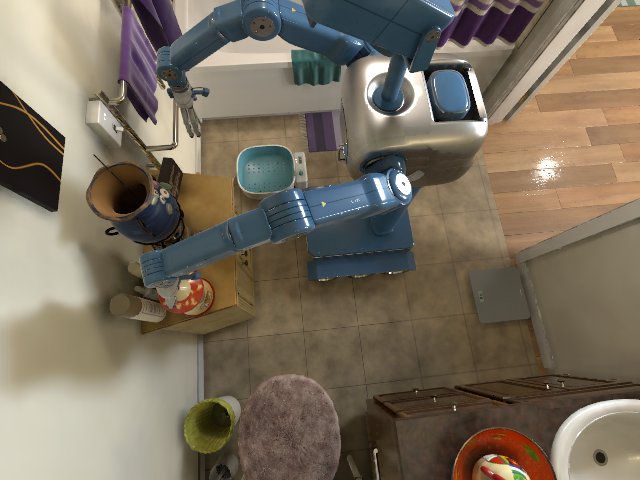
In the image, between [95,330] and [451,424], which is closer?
[95,330]

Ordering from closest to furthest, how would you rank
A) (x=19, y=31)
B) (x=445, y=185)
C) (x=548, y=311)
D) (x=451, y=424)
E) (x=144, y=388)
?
1. (x=19, y=31)
2. (x=451, y=424)
3. (x=144, y=388)
4. (x=548, y=311)
5. (x=445, y=185)

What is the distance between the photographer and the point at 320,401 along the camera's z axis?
1400 millimetres

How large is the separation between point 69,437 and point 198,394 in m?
1.02

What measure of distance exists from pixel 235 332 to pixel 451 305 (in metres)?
1.22

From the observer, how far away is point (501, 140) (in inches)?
93.52

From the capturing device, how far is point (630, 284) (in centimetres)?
142.4

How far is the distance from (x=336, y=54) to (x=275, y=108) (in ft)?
4.34

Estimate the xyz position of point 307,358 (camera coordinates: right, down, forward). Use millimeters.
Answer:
(-67, 639, 1935)

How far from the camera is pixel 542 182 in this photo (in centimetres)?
229.8

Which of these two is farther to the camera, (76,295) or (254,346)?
(254,346)

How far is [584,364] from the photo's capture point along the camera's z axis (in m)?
1.70

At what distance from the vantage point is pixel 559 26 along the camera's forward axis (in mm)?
1672

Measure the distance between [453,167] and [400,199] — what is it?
0.767 ft

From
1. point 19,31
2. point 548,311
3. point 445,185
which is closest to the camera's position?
point 19,31

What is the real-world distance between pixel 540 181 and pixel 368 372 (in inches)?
64.06

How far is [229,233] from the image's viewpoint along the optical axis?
0.71 metres

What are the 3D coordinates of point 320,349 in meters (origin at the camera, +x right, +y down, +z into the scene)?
(0.003, 0.595, 1.951)

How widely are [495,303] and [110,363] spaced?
188.9 cm

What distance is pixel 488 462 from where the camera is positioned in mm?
1002

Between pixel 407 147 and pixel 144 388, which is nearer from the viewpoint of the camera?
pixel 407 147

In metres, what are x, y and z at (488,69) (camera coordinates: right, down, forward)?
(0.990, -1.002, 2.110)

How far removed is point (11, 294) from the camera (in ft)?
2.27
